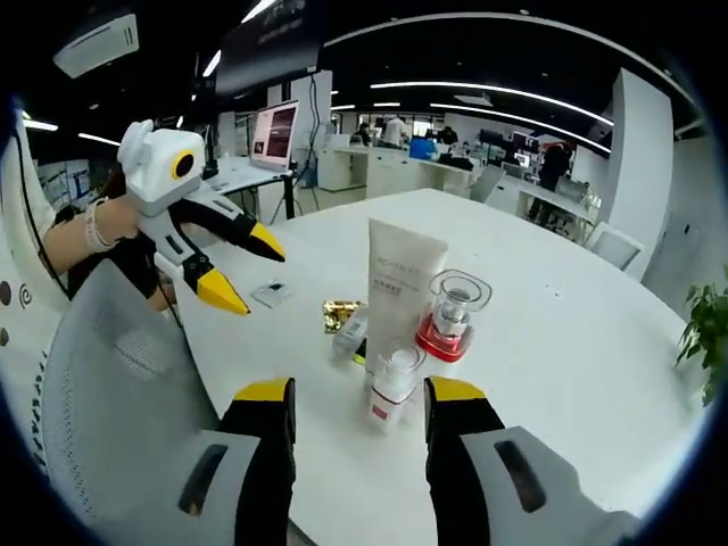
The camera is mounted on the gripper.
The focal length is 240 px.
Prompt: Estimate the real-world distance between point (400, 447) and point (386, 347). Measure in cm. Leave out the unit.
Response: 11.0

Prompt: Depth estimate for point (529, 114), please. Measure in cm. Leave out the unit.
Response: 314.0

Prompt: Depth check: is point (436, 337) in front of point (400, 447) from the camera's point of view?
Response: yes

Prompt: Tell me which of point (280, 106) and point (324, 150) sits nearer to the lens.
Response: point (280, 106)

Prompt: Is the separation between point (242, 84) and the camera under 20 centimetres?
Response: no

Prompt: how far away is point (386, 347) from the camera in this shot
Measure in cm. Leave out the unit.
Response: 20.2

Prompt: How distant is point (436, 337) from point (529, 114) in cm? Leave out the unit.
Response: 554.8

